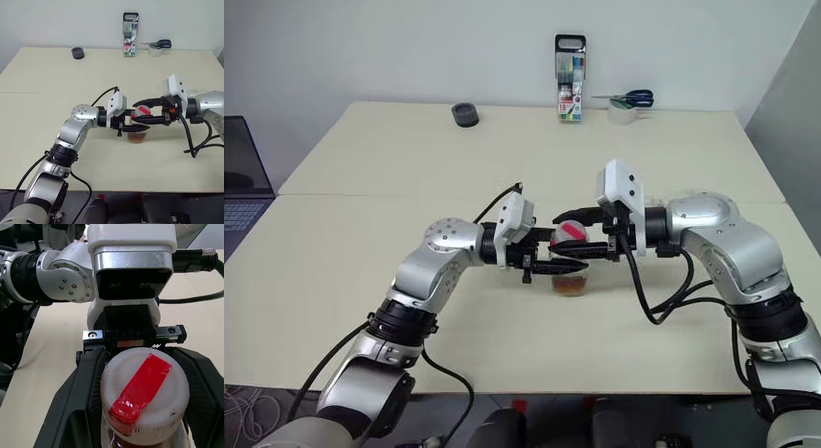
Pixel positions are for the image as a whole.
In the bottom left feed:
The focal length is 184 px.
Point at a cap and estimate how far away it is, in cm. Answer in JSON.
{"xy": [144, 399], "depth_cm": 6.8}
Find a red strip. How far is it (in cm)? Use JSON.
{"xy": [140, 389], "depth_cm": 7.0}
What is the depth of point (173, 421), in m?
0.07
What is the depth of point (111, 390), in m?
0.07
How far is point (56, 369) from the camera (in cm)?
29.3
